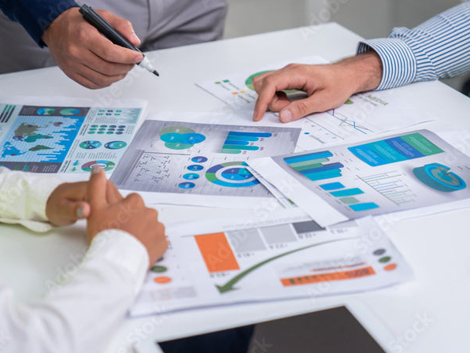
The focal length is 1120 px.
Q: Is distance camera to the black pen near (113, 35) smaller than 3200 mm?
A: Yes.
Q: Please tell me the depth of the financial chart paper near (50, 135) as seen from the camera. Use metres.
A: 1.490
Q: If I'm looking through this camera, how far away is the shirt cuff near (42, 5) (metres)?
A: 1.635
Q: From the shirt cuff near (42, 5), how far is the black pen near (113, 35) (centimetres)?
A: 17.9
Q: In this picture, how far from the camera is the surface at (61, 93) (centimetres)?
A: 160.6
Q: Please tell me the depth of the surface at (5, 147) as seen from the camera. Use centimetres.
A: 145.9
